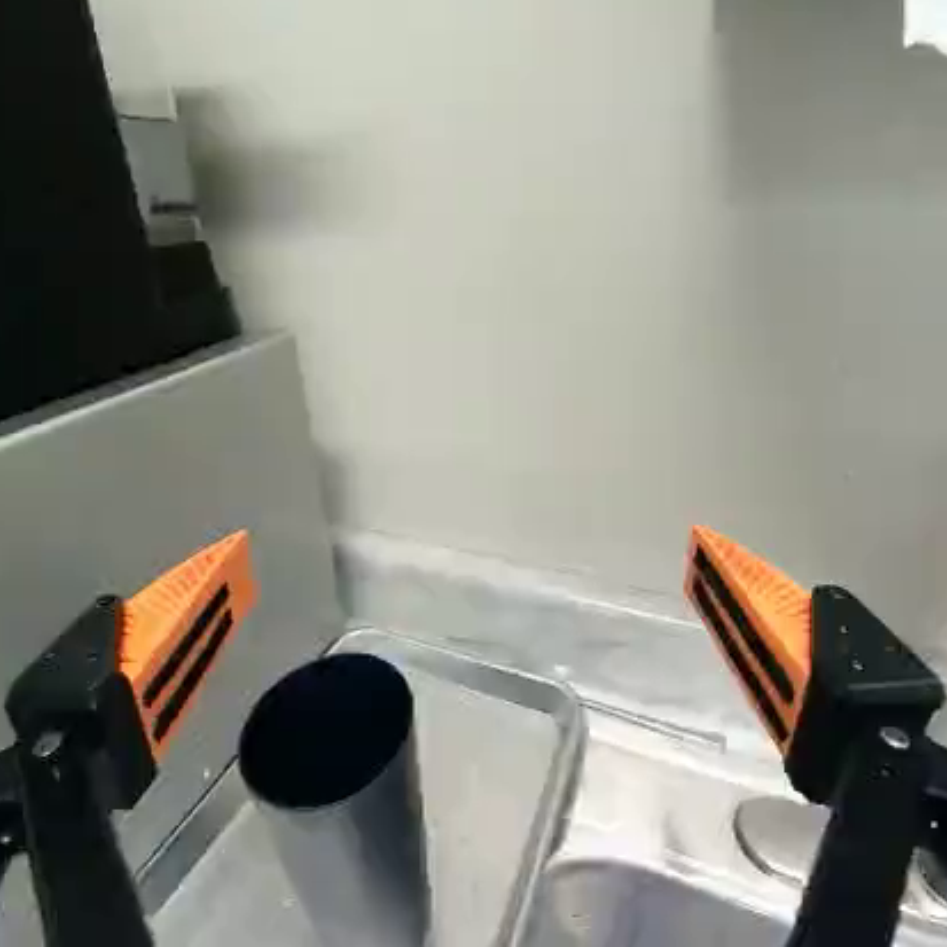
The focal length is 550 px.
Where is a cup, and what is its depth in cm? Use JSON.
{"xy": [363, 835], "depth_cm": 25.7}
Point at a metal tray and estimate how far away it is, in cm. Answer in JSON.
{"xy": [565, 767], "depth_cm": 40.7}
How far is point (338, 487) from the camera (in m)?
0.560
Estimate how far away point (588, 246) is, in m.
0.383
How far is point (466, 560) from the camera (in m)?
0.518
